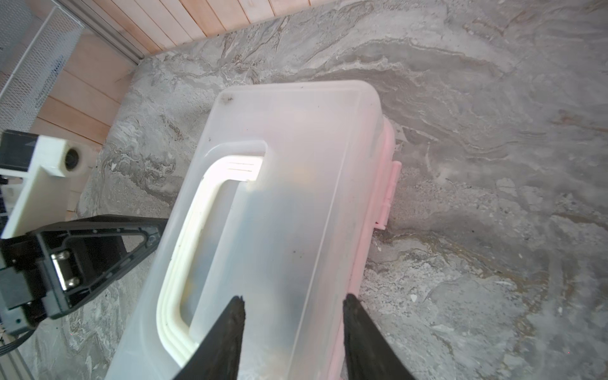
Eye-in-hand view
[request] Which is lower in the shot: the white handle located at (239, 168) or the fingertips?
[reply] the fingertips
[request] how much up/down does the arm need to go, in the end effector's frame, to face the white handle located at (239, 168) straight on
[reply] up: 3.2 cm
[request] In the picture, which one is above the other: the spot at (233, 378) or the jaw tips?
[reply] the jaw tips
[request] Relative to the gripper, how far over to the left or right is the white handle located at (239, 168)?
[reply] left: 3.3 cm
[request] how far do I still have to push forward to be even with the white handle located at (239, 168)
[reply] 7.6 cm
